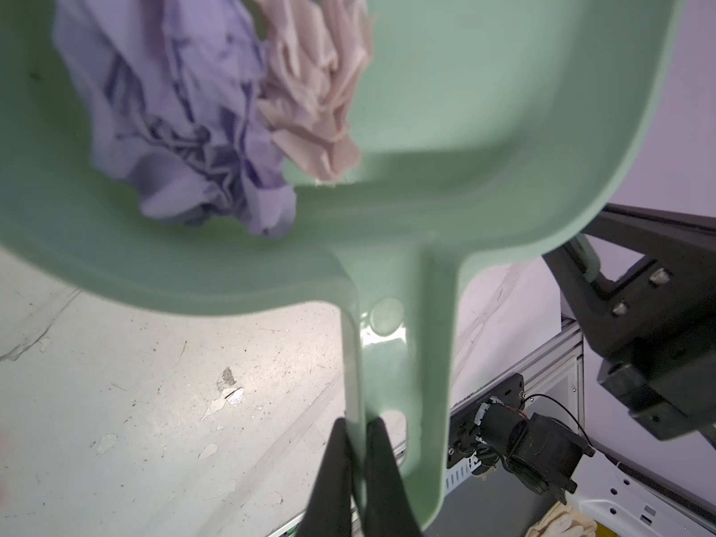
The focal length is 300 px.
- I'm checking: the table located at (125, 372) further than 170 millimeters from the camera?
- yes
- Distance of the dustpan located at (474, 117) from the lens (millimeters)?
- 82 millimeters
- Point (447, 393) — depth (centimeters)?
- 8.1 centimeters
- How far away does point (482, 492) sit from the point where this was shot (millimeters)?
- 536 millimeters
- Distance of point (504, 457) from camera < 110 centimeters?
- yes
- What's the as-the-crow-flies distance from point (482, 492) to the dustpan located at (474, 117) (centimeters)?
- 63.8 centimeters
